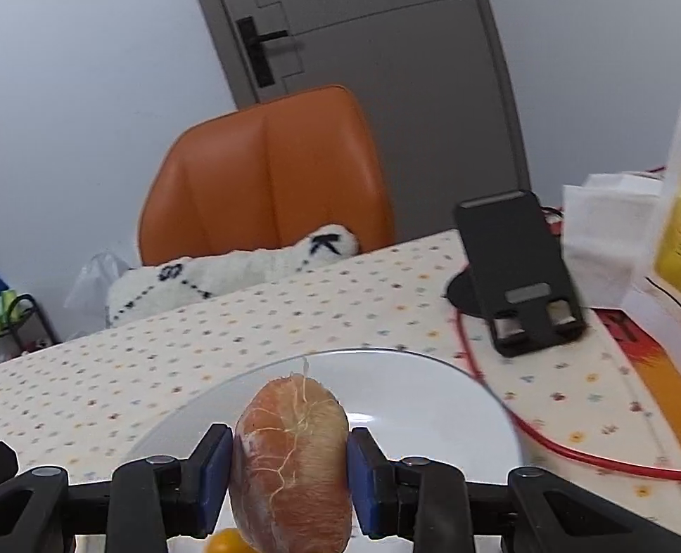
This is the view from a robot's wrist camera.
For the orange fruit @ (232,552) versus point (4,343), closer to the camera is the orange fruit @ (232,552).
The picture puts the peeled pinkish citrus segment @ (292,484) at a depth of 4.5 inches.
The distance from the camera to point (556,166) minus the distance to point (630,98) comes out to 20.8 inches.
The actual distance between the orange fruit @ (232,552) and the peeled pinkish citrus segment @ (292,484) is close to 4.7 inches.
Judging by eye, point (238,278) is 30.6 inches from the camera.
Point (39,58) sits 58.5 inches from the camera.
